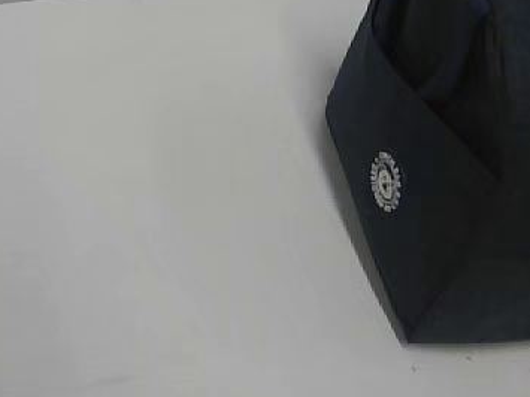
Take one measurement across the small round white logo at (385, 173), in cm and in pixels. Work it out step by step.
True size ~ 2.9 cm
Endpoints: (385, 152), (385, 211)
Size in pixels = 211 - 152 = 59 px
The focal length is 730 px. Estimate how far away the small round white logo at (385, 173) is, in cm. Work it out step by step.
Distance from the camera = focal length * true size / size in pixels = 730 * 2.9 / 59 = 35.9 cm
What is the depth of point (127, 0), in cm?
54.5
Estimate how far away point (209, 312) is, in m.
0.370
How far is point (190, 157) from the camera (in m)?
0.438
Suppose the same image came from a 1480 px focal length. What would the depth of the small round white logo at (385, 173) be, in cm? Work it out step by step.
Distance from the camera = focal length * true size / size in pixels = 1480 * 2.9 / 59 = 72.7 cm
